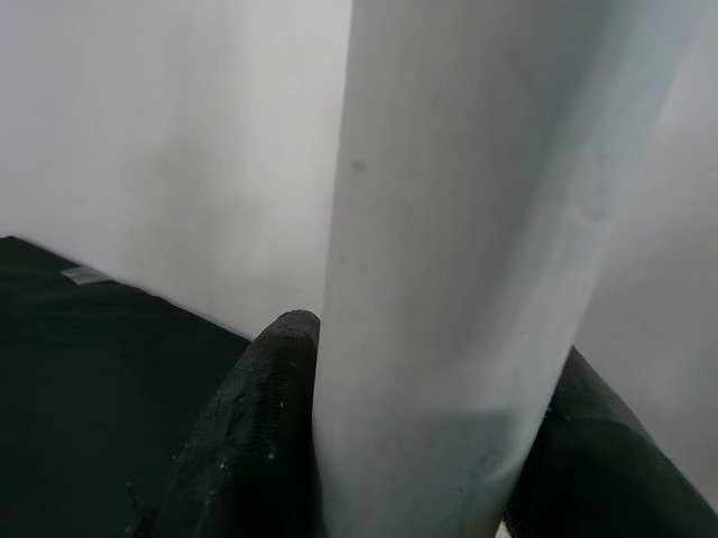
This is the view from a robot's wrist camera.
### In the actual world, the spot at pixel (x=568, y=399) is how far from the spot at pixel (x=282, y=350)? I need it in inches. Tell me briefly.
Approximately 1.7in.

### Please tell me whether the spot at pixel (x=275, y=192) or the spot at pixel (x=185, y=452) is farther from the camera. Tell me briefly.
Probably the spot at pixel (x=275, y=192).

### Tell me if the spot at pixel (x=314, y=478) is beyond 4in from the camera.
nope

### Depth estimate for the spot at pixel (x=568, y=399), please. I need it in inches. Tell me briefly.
2.5in, roughly.

